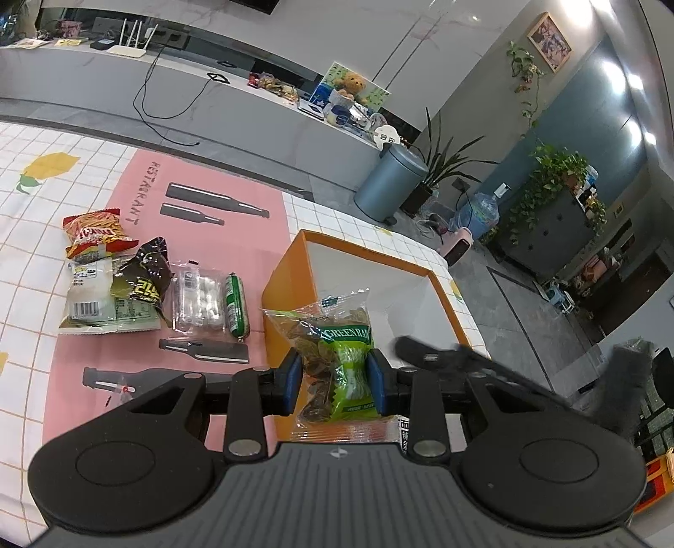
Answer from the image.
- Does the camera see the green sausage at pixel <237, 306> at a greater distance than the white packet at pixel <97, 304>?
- Yep
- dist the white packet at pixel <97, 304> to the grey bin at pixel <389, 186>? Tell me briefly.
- I get 150.2 cm.
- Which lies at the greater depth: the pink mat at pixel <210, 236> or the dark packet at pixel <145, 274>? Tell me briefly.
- The pink mat is more distant.
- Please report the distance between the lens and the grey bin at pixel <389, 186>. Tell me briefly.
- The depth is 155.0 cm.
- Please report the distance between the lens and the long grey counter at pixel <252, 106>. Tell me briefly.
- Estimated at 125.3 cm.
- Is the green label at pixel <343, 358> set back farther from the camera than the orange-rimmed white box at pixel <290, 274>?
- Nope
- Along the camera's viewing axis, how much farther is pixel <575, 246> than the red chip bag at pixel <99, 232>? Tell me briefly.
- Close to 240.0 cm.
